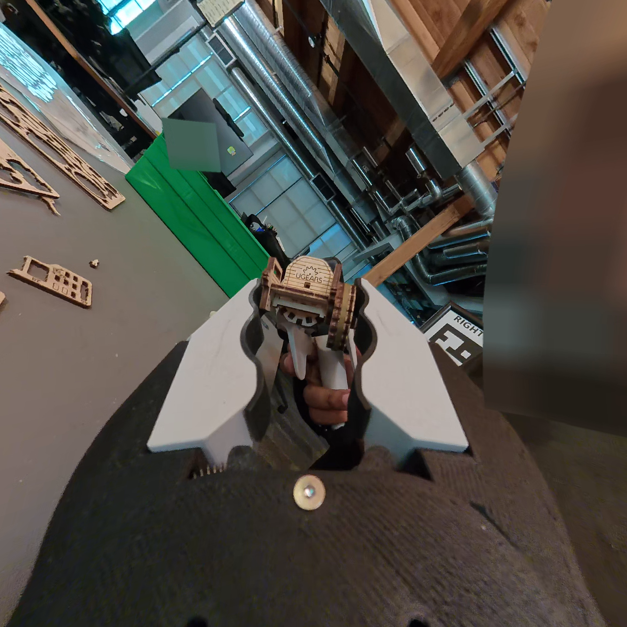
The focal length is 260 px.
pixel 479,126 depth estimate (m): 2.79
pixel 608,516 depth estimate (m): 0.16
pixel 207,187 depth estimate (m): 0.44
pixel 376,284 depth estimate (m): 2.97
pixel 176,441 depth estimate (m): 0.06
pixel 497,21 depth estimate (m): 2.16
